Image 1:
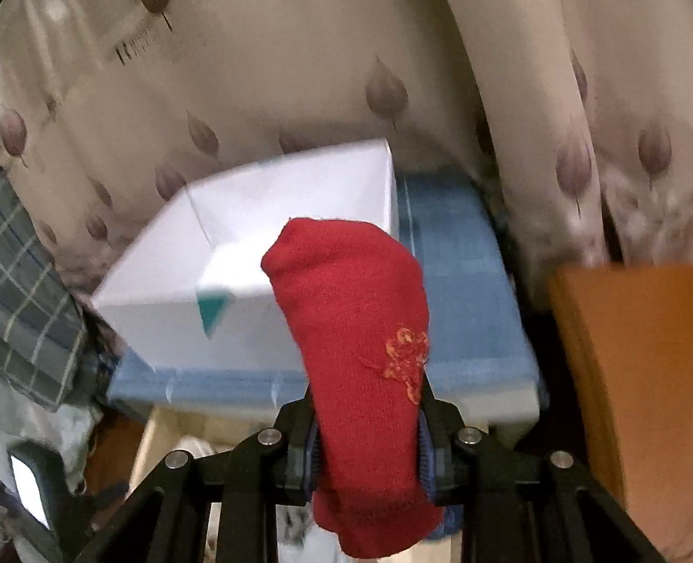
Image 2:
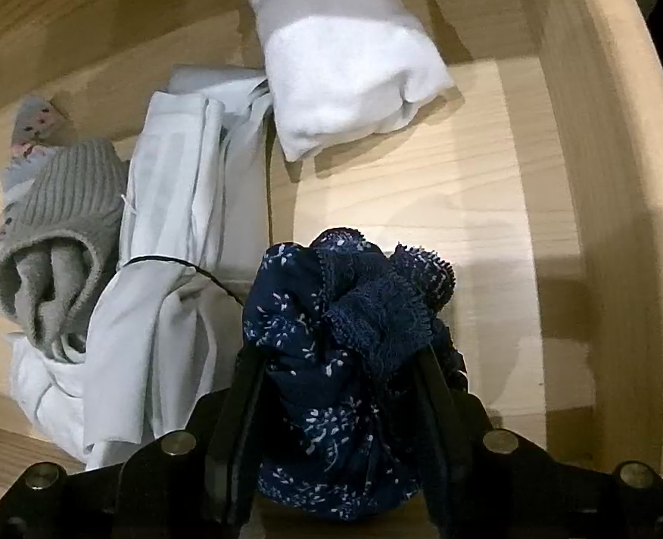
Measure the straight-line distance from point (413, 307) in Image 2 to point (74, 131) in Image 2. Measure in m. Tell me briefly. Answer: Just about 0.232 m.
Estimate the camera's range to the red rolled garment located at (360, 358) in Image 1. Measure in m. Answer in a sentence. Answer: The depth is 0.091 m.
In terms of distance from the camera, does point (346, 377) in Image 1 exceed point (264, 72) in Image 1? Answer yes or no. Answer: no
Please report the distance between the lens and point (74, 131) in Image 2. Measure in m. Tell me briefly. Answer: 0.238 m from the camera.
